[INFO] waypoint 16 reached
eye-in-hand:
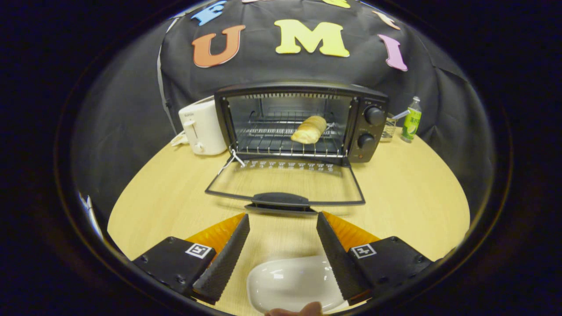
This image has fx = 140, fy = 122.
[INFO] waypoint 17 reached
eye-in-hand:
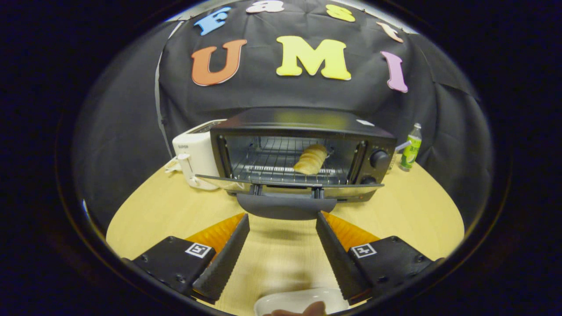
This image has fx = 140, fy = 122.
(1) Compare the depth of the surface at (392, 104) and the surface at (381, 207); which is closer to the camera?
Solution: surface at (381, 207)
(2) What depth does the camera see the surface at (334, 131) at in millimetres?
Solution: 200
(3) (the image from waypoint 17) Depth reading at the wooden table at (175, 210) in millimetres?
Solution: 243
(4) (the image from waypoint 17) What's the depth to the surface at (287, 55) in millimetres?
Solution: 469
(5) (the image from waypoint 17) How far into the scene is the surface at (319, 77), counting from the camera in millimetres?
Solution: 512
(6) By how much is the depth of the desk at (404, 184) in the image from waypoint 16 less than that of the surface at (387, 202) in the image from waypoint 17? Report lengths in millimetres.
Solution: 47
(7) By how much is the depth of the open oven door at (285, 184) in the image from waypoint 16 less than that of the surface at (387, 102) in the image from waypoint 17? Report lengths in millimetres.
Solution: 259
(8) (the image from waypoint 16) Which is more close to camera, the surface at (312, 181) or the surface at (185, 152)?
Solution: surface at (312, 181)
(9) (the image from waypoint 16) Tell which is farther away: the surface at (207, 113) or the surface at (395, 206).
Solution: surface at (207, 113)
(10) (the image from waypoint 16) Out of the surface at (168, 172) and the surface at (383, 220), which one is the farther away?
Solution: surface at (168, 172)
